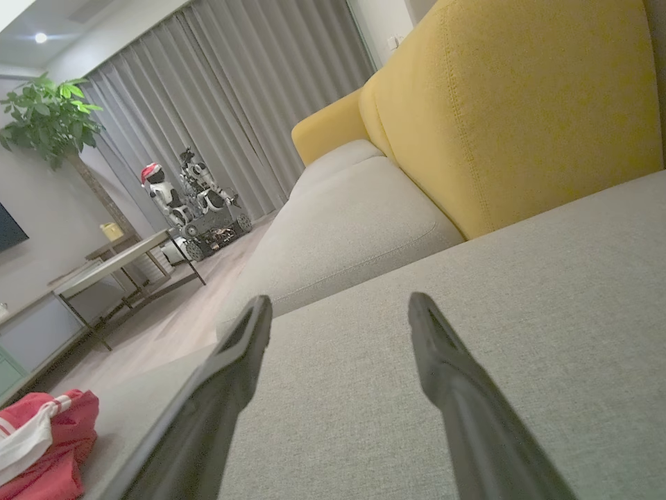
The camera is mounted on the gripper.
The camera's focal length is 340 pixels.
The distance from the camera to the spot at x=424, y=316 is 0.1 m.
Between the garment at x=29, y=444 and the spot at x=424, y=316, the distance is 0.5 m.
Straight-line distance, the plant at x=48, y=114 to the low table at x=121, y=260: 1.8 m.
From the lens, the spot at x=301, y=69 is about 3.5 m away.
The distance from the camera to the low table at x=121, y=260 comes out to 2.0 m.
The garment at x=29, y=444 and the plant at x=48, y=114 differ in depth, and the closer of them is the garment.
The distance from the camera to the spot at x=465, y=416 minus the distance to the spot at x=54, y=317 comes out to -2.1 m.
